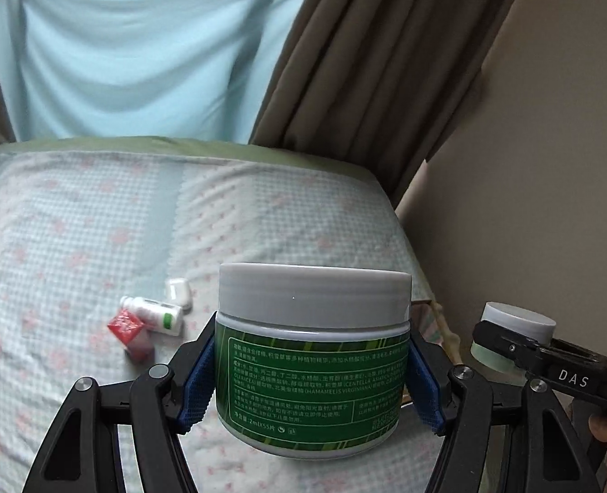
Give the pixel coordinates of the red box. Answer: x=130, y=332
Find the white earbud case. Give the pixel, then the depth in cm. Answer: x=179, y=292, 45.1 centimetres
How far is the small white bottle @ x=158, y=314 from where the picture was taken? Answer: ~37.4 centimetres
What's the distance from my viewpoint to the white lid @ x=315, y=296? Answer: ~7.7 centimetres
